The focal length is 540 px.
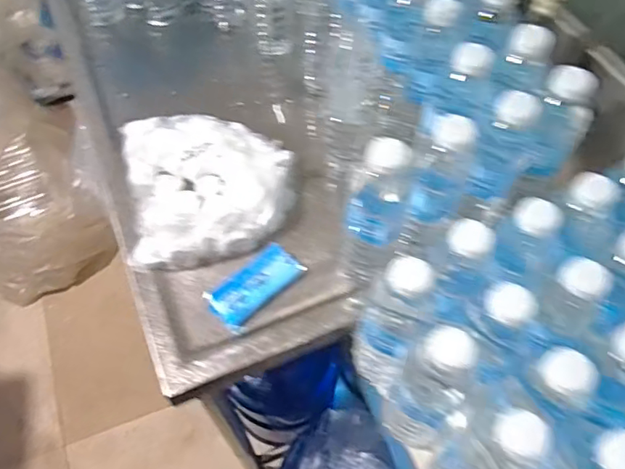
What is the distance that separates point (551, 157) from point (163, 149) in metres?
0.445

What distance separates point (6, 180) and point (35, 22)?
0.497 metres

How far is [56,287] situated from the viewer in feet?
5.112

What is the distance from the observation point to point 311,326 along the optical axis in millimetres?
591

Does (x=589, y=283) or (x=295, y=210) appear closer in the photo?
(x=589, y=283)

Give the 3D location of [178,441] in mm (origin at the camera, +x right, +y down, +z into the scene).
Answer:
(-340, 522, 1364)

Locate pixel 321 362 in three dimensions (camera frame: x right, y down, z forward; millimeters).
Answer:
(18, 255, 1086)

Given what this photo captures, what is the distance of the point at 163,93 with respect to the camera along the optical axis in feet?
3.269

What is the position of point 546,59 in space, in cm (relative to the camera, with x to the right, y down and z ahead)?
(22.2, -16.6, 52.6)

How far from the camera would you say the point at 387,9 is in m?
0.620

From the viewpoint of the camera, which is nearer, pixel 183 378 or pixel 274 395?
pixel 183 378

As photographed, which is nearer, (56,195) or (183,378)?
(183,378)

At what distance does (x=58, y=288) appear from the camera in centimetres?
156.8

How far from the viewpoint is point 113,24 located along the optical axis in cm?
87.5

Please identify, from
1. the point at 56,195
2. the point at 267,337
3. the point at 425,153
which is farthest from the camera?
the point at 56,195

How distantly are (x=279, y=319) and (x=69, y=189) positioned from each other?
103.4 cm

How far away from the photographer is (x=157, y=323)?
0.586 metres

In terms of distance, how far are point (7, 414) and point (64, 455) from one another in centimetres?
21.0

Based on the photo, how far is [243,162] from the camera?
2.190 ft

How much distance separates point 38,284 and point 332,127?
1.216 m

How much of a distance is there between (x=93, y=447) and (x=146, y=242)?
96.5 cm

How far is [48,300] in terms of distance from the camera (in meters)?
1.568

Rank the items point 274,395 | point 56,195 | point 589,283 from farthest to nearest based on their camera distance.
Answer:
1. point 56,195
2. point 274,395
3. point 589,283
